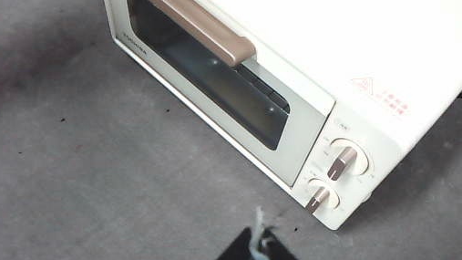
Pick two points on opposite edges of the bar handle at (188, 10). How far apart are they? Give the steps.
Real span ≈ 2.4 cm
Endpoints: (178, 24), (195, 2)
Apparent span = √((195 − 178)² + (24 − 2)²) = 28 px
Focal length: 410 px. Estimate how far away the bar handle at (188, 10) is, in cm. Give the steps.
Distance from the camera = focal length × real span ÷ apparent span = 410 × 2.4 ÷ 28 = 35.1 cm
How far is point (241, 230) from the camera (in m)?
0.455
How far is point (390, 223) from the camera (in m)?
0.489
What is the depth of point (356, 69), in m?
0.319
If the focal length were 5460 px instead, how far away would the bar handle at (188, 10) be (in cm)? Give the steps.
Distance from the camera = focal length × real span ÷ apparent span = 5460 × 2.4 ÷ 28 = 468.0 cm
